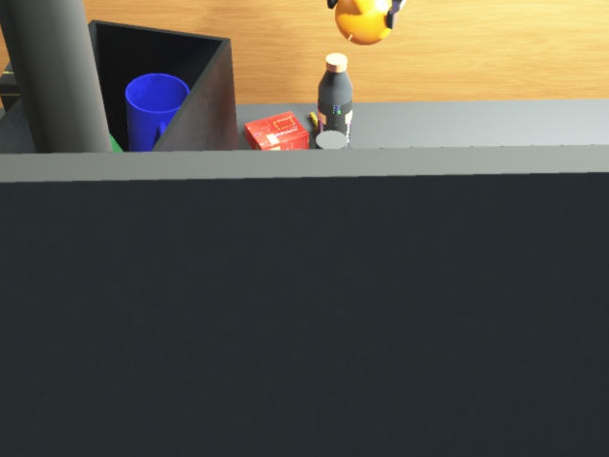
Operator: From the camera, how far is pixel (x=138, y=73) (metres)?
Robot: 1.086m
Operator: From the camera, how far is the box at (x=277, y=133) (metres)?
Robot: 1.181m
Operator: From the camera, how far is the bottle at (x=335, y=98) (metres)?
Robot: 1.117m
Operator: From the camera, how far is pixel (x=123, y=129) (metres)?
Robot: 1.167m
